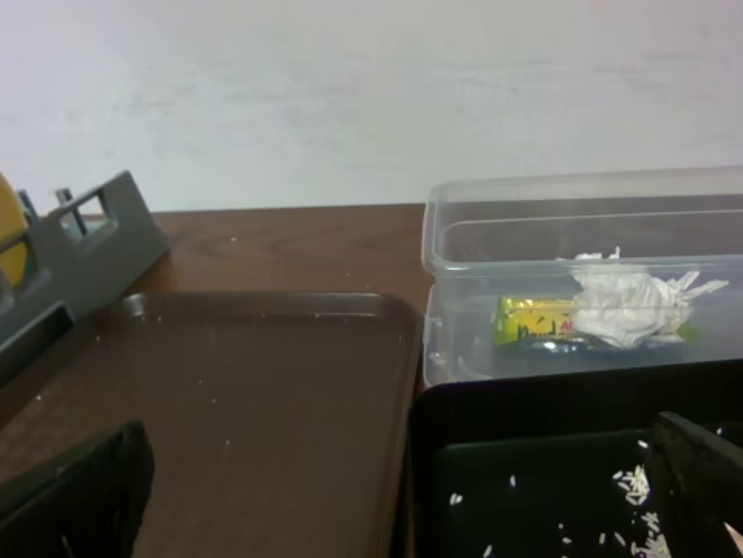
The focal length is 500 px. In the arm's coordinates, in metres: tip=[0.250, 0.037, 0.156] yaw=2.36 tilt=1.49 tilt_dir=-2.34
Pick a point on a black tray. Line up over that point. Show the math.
Black tray: at (550, 431)
Where the gripper would land: below the image
Gap right in the image ≈ 0.074 m
Gap up in the image ≈ 0.148 m
Image right, in the arm's axes = (cos(yaw), sin(yaw)) = (cos(2.36), sin(2.36)) = (-0.710, 0.704)
Image up, in the arm's axes = (-sin(yaw), cos(yaw)) = (-0.704, -0.710)
Move = gap right × image right + gap up × image up = 0.074 × (-0.710, 0.704) + 0.148 × (-0.704, -0.710) = (-0.157, -0.053) m
Goal = tip + move = (0.250, 0.037) + (-0.157, -0.053) = (0.093, -0.016) m
Distance to move = √((-0.157)² + (-0.053)²) = 0.166 m
Lined up before the move (within 0.02 m)? 0.166 ≥ 0.02, so no
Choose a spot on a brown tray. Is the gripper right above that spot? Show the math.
Brown tray: at (263, 378)
Where the gripper would land: below the image
Gap right in the image ≈ -0.113 m
Gap up in the image ≈ 0.215 m
Image right, in the arm's axes = (cos(yaw), sin(yaw)) = (cos(2.36), sin(2.36)) = (-0.710, 0.704)
Image up, in the arm's axes = (-sin(yaw), cos(yaw)) = (-0.704, -0.710)
Move = gap right × image right + gap up × image up = -0.113 × (-0.710, 0.704) + 0.215 × (-0.704, -0.710) = (-0.071, -0.232) m
Goal = tip + move = (0.250, 0.037) + (-0.071, -0.232) = (0.179, -0.195) m
Distance to move = √((-0.071)² + (-0.232)²) = 0.243 m
Lined up (within 0.02 m)? 0.243 ≥ 0.02, so no
